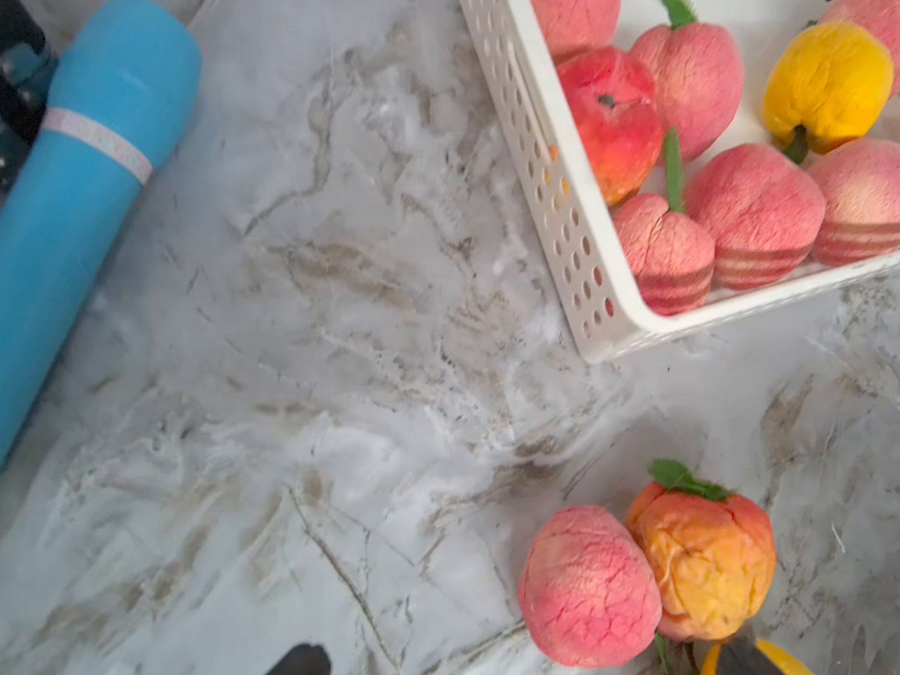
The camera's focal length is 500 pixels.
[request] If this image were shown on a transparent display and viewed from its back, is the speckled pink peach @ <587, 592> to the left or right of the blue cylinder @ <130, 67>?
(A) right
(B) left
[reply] B
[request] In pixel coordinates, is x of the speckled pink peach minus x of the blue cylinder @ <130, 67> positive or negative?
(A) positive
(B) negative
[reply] A
